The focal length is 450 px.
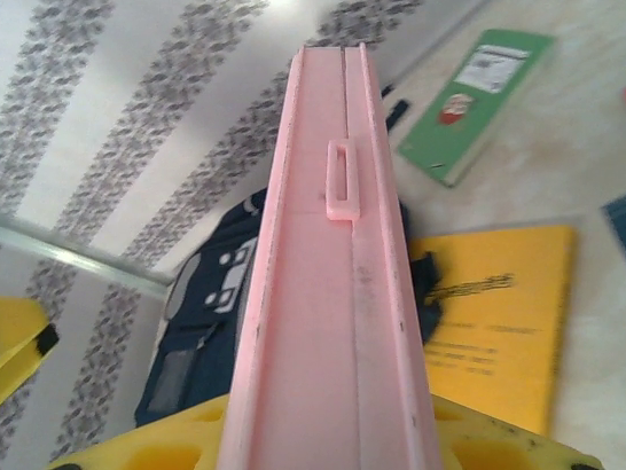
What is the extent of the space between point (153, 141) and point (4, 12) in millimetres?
229

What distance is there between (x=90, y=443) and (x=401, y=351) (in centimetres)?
89.5

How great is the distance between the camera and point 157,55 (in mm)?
584

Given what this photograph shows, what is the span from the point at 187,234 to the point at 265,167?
0.801 ft

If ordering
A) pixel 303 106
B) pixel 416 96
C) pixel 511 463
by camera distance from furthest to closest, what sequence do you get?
pixel 416 96 → pixel 303 106 → pixel 511 463

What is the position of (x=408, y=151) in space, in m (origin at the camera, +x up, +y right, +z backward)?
(0.083, 0.096, -0.451)

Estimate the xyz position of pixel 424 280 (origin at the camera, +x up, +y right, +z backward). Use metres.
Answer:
(-0.034, 0.084, -0.337)

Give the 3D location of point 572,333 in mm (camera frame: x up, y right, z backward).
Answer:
(-61, 161, -271)

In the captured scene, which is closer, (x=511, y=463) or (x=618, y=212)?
(x=511, y=463)

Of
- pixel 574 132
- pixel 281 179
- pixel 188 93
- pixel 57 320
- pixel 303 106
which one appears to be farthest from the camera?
pixel 57 320

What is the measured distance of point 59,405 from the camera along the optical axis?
78.4cm

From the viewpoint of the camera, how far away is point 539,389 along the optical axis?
260 mm

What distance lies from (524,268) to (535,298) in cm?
2.4

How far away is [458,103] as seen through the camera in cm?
42.1

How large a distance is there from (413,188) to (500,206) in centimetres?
11.0

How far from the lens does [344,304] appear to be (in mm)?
72

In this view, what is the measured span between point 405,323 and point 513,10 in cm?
47.6

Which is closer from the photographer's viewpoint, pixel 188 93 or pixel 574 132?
pixel 574 132

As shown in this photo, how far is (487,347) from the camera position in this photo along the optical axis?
29.6 centimetres

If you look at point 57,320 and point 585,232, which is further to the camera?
point 57,320

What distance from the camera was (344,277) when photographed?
0.251 ft

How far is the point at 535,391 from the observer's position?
0.261 m

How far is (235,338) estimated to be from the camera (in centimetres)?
48.6
